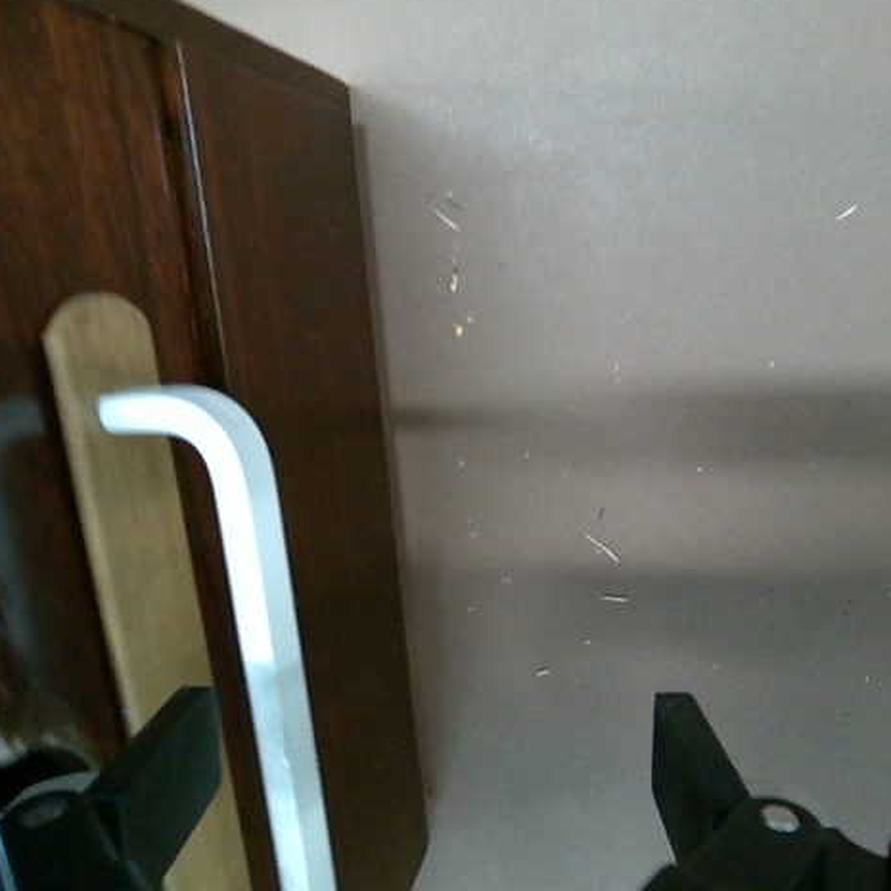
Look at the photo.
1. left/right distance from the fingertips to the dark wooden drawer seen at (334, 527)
4.0 cm left.
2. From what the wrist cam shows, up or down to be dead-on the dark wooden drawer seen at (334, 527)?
Up, as the camera sees it.
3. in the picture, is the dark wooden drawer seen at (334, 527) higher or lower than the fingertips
In the picture, the dark wooden drawer seen at (334, 527) appears higher than the fingertips.
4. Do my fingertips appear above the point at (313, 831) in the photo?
Yes.
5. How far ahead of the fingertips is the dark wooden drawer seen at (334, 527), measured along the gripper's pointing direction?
About 10.4 cm.
